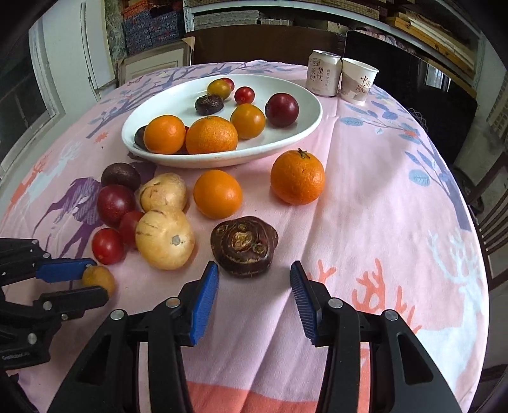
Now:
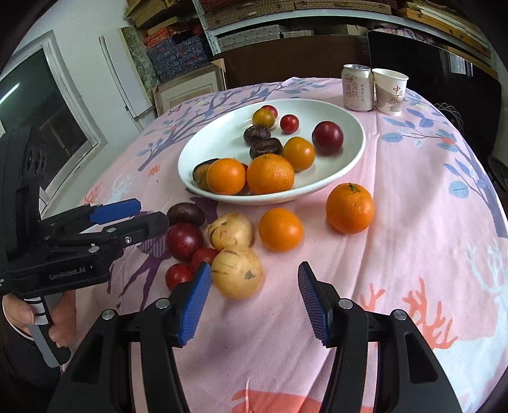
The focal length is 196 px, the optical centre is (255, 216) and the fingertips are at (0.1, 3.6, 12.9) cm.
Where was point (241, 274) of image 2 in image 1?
[166, 237]
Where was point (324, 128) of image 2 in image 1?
[279, 99]
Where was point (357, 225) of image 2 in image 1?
[304, 194]
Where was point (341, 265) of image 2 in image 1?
[285, 237]
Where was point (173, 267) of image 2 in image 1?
[100, 232]
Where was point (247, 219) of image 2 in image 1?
[181, 180]
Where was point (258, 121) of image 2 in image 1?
[212, 91]
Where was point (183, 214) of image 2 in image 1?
[117, 174]
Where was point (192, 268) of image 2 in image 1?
[120, 232]
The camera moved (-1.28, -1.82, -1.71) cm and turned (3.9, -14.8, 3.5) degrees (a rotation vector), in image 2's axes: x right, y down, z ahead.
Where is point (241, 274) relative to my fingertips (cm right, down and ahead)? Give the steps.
Same point in image 1: (166, 237)
Lens distortion: small
Without the rotation = (166, 237) rotated by (-3.9, 14.8, -3.5) degrees = (223, 252)
Shift in y = 252 - 274 = -22 px
Pixels from centre = 252 - 216 = 36 px
Depth = (focal length * move down - pixels from centre * move ahead) / shift = (196 * (-1.82) - 36 * (-1.71)) / (-22) = (-356.72 - (-61.56)) / (-22) = -295.16 / (-22) = 13.4 cm
Right of the camera = (x - centre x) * depth / focal length = (241 - 255) * 13.4 / 196 = -1.0 cm
Down from the camera = (y - centre y) * depth / focal length = (274 - 216) * 13.4 / 196 = 4.0 cm
Offset = (right, down, depth) - fingertips = (-1.0, 4.0, 13.4) - (0.1, 3.6, 12.9) = (-1.1, 0.4, 0.5) cm
Between the fingers? yes
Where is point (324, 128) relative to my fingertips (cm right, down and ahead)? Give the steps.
Same point in image 1: (279, 99)
Lens distortion: too large to triangulate
Depth ~ 20.2 cm
Right of the camera ~ 8.0 cm
Down from the camera ~ -10.3 cm
Offset = (right, down, depth) - fingertips = (8.0, -10.3, 20.2) - (0.1, 3.6, 12.9) = (7.9, -13.9, 7.3) cm
Between the fingers? no
